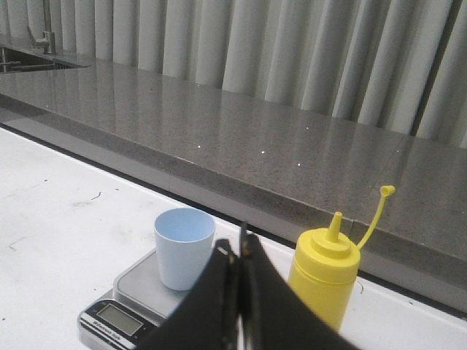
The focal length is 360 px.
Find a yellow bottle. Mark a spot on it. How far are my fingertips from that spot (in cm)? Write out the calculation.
Where the fingertips would meet: at (240, 265), depth ≈ 11.7 cm
Yellow bottle: at (326, 257), depth ≈ 34.1 cm
Forward = object depth - fingertip depth = 34.1 - 11.7 = 22.4 cm
Right of the fingertips ≈ 8.7 cm
Down from the fingertips ≈ 5.4 cm
Straight-line distance = √(forward² + right² + down²) = √(22.4² + 8.7² + 5.4²) = 24.6 cm
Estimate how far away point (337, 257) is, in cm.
34.0
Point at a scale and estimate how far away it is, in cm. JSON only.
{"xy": [117, 321], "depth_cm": 41.8}
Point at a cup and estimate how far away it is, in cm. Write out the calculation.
Location: (185, 230)
Opposite edges: (184, 208), (184, 289)
Apparent size = 289 - 208 = 81 px
Real size ≈ 10.1 cm
Depth = focal length · real size / apparent size = 360 · 10.1 / 81 = 44.9 cm
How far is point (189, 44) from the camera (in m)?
1.434
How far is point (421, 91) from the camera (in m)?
1.020
